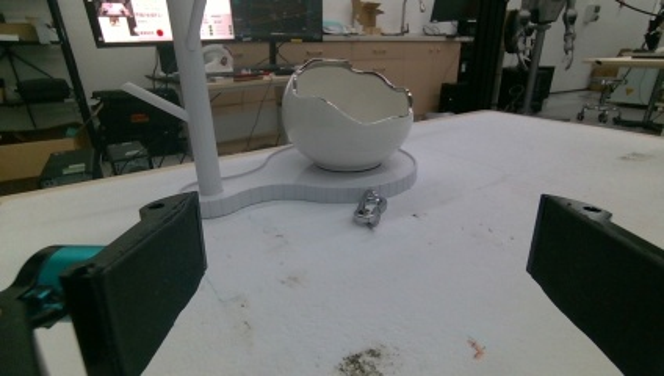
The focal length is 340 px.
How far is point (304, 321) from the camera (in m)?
0.17
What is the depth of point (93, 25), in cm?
135.8
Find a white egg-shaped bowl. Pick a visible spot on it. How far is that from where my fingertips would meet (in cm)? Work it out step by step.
Where the fingertips would meet: at (362, 207), depth ≈ 11.2 cm
White egg-shaped bowl: at (365, 133), depth ≈ 30.9 cm
Forward = object depth - fingertip depth = 30.9 - 11.2 = 19.7 cm
Right of the fingertips ≈ 2.1 cm
Down from the fingertips ≈ -5.5 cm
Straight-line distance = sqrt(forward^2 + right^2 + down^2) = sqrt(19.7^2 + 2.1^2 + (-5.5)^2) = 20.6 cm
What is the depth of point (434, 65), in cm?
302.3
